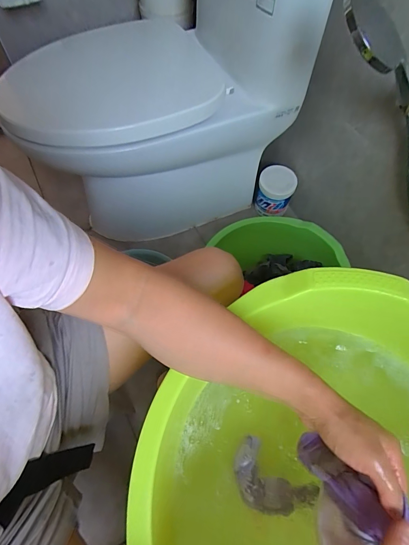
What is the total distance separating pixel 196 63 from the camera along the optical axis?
32.74 inches

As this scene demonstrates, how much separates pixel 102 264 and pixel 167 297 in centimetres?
6.2

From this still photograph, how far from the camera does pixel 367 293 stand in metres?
0.376

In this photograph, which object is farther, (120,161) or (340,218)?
(340,218)

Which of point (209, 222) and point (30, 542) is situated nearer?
point (30, 542)

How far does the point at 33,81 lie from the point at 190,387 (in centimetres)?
100.9

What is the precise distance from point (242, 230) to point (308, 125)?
33.9 cm

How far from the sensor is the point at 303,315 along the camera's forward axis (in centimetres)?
41.7

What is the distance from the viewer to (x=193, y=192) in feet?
2.992

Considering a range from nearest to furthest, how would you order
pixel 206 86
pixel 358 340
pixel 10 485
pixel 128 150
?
1. pixel 10 485
2. pixel 358 340
3. pixel 128 150
4. pixel 206 86

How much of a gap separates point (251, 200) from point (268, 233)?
25.5 cm

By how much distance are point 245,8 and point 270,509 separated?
0.901 metres

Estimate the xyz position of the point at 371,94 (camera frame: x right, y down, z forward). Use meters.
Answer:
(0.362, -0.383, 0.704)

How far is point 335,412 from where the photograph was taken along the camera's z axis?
28.1 cm

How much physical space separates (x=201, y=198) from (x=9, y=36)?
75.0cm

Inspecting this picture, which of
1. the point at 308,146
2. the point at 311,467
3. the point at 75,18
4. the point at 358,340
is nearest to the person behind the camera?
the point at 311,467

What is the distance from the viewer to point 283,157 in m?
0.993

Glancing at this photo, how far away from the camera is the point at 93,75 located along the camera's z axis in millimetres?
925

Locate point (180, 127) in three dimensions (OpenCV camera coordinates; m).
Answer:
(-0.047, -0.290, 0.657)

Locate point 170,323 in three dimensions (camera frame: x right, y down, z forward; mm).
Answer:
(-31, 48, 293)

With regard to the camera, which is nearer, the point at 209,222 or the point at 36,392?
the point at 36,392

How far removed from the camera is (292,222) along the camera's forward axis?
33.25 inches

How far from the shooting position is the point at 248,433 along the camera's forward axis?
0.397 meters
